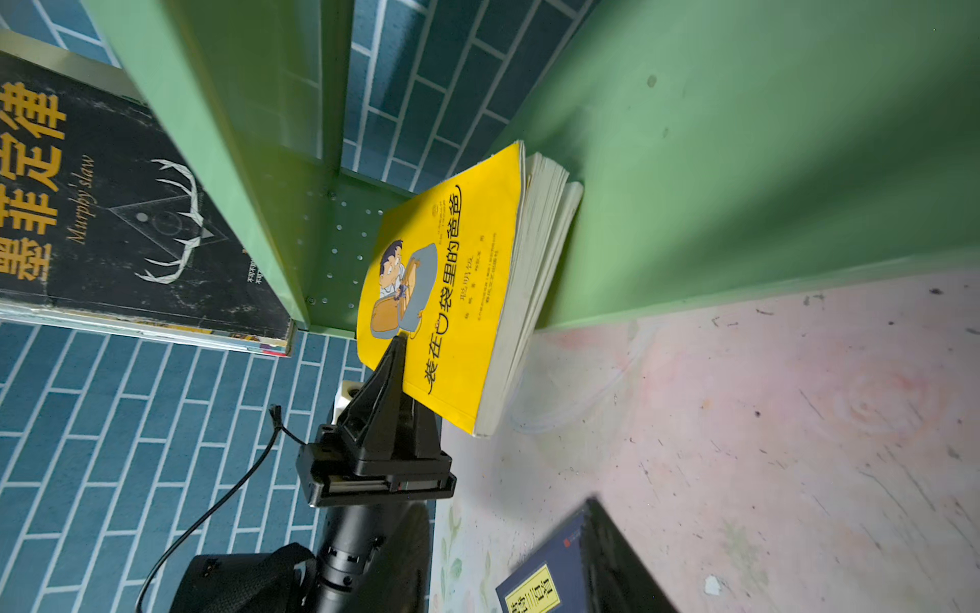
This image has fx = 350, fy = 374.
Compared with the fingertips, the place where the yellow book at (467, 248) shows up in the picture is higher.
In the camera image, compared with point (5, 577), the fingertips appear higher.
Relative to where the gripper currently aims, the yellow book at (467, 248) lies 1.6 centimetres to the left and 2.7 centimetres up.
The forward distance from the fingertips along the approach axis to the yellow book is 15.0 centimetres.
